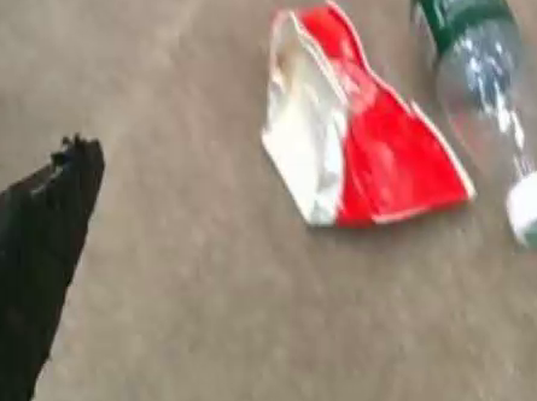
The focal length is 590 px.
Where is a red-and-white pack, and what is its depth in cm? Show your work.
Position in the image: (361, 157)
Opposite edges: (275, 164), (396, 93)
Span in the image = sqrt((396 - 275)^2 + (164 - 93)^2) = 140 px
Real span ≈ 8.6 cm
Distance from the camera = focal length * real span / span in the image = 590 * 8.6 / 140 = 36.2 cm
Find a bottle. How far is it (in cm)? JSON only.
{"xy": [461, 15], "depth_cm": 35.0}
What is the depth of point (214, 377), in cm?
32.1
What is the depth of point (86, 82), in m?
0.452
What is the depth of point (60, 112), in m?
0.439
